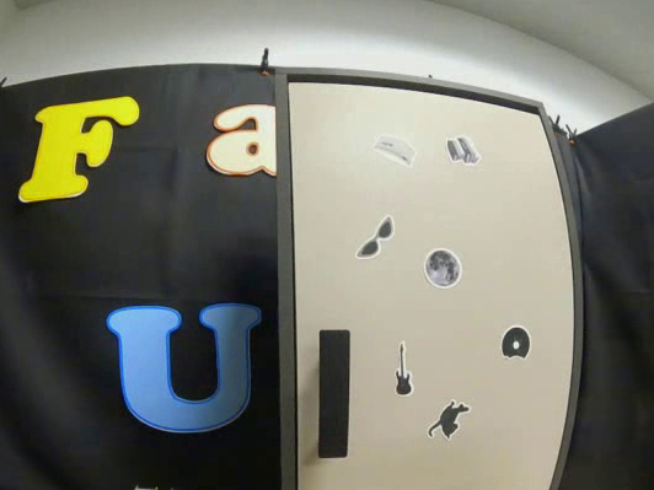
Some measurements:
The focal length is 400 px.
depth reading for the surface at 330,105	17.9 inches
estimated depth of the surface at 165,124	34.2 inches
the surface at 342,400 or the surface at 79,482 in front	The surface at 342,400
